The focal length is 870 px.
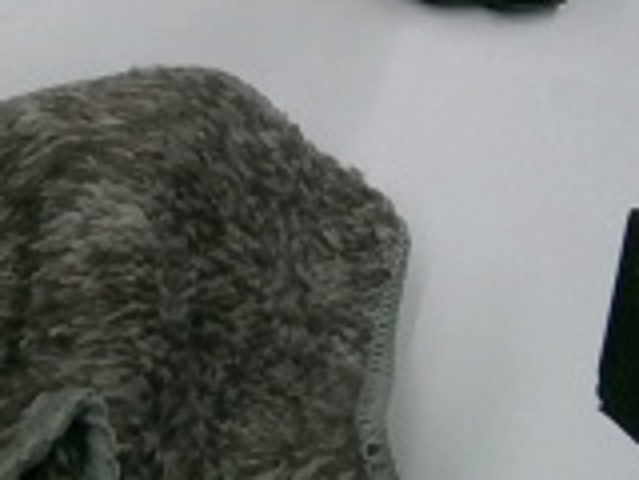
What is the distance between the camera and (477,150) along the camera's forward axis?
200mm

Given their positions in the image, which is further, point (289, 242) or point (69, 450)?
point (289, 242)

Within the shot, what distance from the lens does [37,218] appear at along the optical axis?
128 millimetres

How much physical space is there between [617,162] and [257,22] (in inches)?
3.41

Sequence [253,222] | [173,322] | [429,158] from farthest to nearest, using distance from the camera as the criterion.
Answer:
[429,158] > [253,222] > [173,322]

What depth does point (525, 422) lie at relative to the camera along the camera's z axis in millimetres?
176

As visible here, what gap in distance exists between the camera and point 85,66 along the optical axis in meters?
0.191

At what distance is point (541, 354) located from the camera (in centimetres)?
18.2

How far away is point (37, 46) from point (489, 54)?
0.106 meters

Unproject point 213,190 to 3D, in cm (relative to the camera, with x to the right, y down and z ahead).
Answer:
(-1.7, -0.8, 13.6)

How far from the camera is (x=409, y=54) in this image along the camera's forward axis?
208mm

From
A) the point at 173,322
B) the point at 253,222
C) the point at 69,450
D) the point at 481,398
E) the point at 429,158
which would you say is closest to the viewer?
the point at 69,450

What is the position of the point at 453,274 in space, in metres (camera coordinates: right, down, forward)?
(0.027, 0.007, 0.186)

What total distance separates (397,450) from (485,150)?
0.071 meters

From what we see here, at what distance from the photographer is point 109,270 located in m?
0.116

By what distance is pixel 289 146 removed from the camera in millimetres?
156

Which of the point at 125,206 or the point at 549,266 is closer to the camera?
the point at 125,206

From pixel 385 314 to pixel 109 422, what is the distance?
0.254 ft

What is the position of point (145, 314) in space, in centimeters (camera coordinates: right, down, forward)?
(-2.3, 1.0, 11.5)

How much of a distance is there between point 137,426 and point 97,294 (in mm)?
21

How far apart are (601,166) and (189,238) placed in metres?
0.111

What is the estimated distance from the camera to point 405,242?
17.1cm
